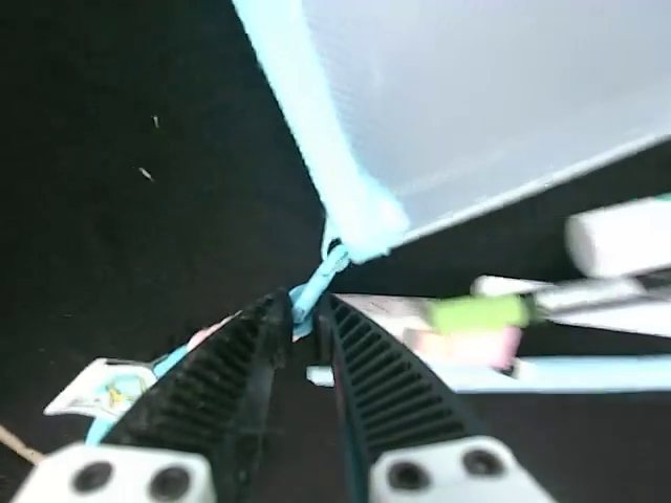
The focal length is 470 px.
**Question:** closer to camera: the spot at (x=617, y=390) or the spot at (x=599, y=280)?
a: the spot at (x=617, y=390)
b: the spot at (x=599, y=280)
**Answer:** b: the spot at (x=599, y=280)

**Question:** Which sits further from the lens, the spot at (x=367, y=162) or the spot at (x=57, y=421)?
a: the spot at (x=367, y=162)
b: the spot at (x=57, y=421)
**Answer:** b: the spot at (x=57, y=421)

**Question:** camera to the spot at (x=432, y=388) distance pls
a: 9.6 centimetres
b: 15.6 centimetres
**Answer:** a: 9.6 centimetres

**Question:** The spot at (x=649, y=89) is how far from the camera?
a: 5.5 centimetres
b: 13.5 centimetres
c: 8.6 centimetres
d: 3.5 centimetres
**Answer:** b: 13.5 centimetres

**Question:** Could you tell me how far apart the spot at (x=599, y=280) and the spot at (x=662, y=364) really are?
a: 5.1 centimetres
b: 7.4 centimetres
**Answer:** a: 5.1 centimetres

